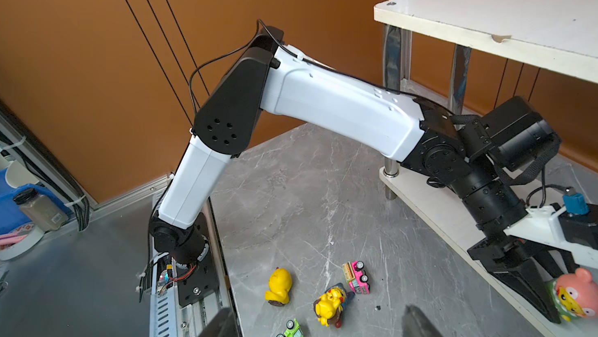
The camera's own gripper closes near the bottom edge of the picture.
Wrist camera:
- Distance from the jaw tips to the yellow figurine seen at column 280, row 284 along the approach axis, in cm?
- 25.9 centimetres
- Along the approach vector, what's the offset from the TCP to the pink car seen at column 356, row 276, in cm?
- 25.8 centimetres
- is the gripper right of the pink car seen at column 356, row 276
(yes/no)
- no
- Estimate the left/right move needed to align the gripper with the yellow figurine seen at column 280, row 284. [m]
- left by 0.060 metres
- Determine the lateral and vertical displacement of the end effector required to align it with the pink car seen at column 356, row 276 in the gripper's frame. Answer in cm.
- right by 6.5 centimetres and down by 26.6 centimetres
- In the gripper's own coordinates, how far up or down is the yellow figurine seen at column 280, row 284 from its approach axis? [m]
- down by 0.284 metres
